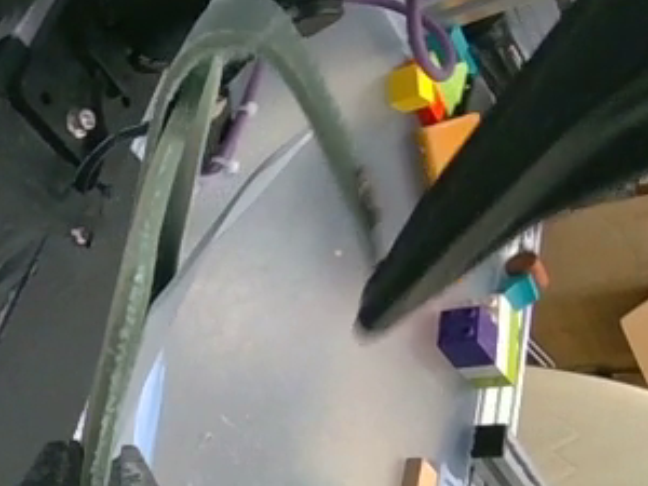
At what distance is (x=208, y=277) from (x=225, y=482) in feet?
0.369

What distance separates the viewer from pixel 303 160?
62.9 cm

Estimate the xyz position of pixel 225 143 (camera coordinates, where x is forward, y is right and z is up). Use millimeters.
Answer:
(544, -58, 57)

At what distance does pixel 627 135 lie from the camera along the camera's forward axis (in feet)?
0.479

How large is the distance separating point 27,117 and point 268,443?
236mm

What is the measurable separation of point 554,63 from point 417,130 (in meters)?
0.682

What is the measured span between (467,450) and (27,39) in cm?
50.0

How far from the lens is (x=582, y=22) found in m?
0.114

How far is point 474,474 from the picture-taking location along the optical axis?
0.774 m

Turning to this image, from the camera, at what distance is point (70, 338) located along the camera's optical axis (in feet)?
1.347

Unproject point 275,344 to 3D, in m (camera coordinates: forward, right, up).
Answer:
(0.560, -0.030, -0.061)

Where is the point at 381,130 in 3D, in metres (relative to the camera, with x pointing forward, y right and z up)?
(0.735, 0.037, 0.082)

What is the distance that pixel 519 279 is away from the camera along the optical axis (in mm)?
878

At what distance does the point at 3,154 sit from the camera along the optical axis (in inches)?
15.71

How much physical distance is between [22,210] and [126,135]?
78 mm

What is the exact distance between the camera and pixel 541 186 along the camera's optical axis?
134mm

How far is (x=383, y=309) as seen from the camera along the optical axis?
136 millimetres
